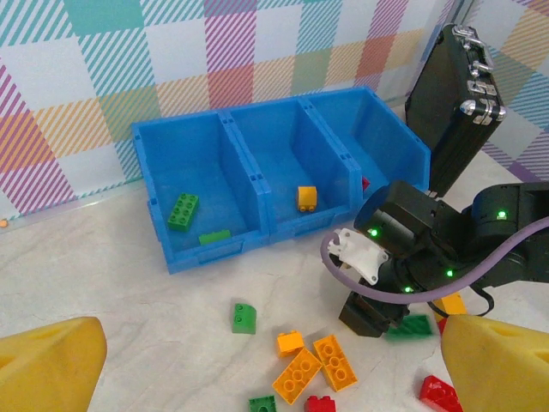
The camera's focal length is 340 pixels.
Would reaching the yellow brick at (290, 342) require the gripper fingertips to move farther than 82 cm in a straight line?
No.
where is the yellow brick at (290, 342) relative to the yellow lego at (302, 369) in camera left/right, up/down, forward/back terms? [centimetres]
Left: 1.5 cm / up: 3.0 cm / forward: 0.9 cm.
With respect to the blue plastic tray at (244, 158), does the yellow brick at (290, 342) appear down or up in the frame?
Down.
Are the jaws located left of the blue plastic tray at (244, 158) in this frame?
No.
